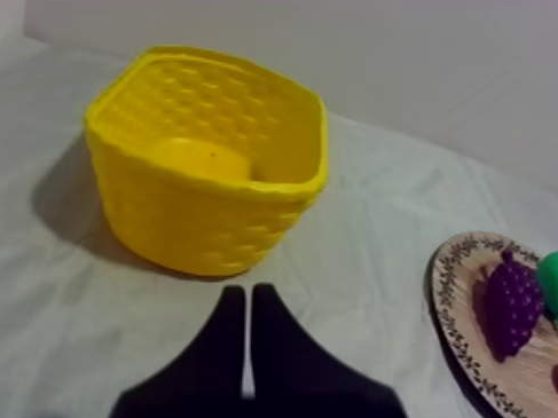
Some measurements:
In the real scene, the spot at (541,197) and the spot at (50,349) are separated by 86 cm, point to point.
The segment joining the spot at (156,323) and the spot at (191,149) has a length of 24 cm.
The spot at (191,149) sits 50 cm from the camera.
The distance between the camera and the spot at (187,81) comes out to 47 cm.
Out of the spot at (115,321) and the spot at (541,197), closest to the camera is the spot at (115,321).
